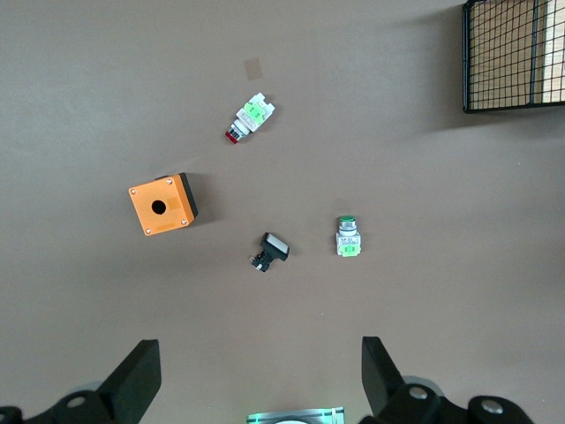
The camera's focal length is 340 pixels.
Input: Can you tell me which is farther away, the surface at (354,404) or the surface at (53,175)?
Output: surface at (354,404)
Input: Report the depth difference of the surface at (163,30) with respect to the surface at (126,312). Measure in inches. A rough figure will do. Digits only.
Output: -5
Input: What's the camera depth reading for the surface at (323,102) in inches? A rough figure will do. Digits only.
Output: 21
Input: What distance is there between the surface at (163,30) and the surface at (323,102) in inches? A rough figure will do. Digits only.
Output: 10
